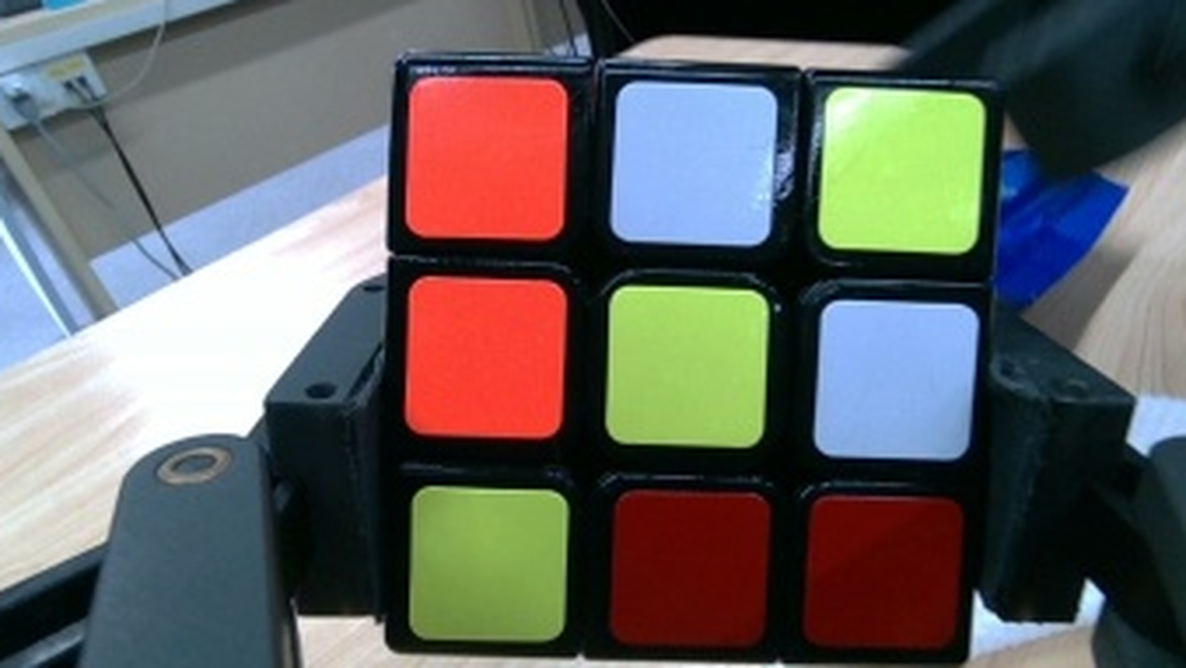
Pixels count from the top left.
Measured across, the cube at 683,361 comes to 0.061 m.
